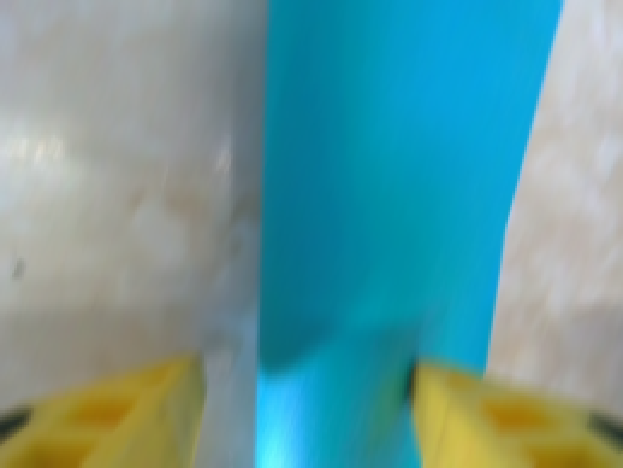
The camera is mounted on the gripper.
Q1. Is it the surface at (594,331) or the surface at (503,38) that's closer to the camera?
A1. The surface at (503,38)

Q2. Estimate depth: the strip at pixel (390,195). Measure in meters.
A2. About 0.098 m

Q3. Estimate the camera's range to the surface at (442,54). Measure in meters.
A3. About 0.095 m

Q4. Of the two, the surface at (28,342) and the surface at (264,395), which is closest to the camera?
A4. The surface at (28,342)

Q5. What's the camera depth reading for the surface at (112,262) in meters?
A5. About 0.085 m

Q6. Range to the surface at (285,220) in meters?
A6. About 0.092 m

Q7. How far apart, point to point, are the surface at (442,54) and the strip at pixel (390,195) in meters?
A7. About 0.037 m

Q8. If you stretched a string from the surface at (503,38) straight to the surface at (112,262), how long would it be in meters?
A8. About 0.115 m

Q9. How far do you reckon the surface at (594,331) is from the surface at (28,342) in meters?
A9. About 0.199 m

